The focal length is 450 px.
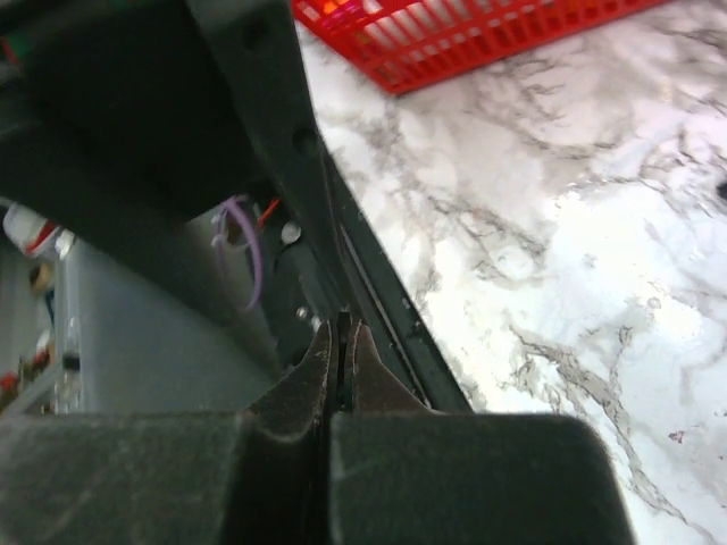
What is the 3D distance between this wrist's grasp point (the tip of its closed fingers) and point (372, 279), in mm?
296

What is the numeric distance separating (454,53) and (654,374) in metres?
0.326

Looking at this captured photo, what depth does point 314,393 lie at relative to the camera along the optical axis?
0.088 metres

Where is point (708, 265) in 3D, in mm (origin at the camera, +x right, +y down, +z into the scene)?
(225, -6, 290)

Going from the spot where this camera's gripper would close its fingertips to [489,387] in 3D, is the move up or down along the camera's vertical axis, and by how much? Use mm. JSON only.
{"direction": "down", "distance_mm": 69}

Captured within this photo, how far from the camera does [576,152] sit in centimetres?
36.2

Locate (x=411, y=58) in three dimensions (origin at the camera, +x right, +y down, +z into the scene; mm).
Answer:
(44, -209, 429)

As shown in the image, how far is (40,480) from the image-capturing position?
0.031 meters

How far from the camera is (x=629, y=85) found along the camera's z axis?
13.85 inches

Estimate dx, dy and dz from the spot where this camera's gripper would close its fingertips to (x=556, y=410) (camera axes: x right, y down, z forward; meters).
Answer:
(0.141, 0.077, 0.168)

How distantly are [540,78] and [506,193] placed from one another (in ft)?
0.369

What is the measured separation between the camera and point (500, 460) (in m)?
0.032

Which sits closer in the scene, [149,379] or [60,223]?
[60,223]

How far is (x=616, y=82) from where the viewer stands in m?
0.359

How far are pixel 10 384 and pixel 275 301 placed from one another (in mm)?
2061

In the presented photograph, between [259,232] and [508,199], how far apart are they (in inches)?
11.95

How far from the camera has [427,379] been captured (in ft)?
1.249

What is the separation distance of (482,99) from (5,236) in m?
3.010

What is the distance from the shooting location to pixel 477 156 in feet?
1.357

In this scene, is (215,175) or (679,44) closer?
(215,175)

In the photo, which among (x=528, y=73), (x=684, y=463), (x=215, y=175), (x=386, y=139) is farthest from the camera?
(x=386, y=139)

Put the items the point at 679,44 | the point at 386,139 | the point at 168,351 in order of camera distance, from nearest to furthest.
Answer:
1. the point at 679,44
2. the point at 386,139
3. the point at 168,351

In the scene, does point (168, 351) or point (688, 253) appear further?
point (168, 351)

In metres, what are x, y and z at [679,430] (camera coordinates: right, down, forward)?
(0.195, 0.097, 0.274)

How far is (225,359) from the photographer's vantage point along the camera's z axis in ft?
1.732

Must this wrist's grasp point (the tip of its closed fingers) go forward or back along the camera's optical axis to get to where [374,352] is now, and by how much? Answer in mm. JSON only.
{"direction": "back", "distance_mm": 33}

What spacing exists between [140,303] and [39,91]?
63.8 centimetres
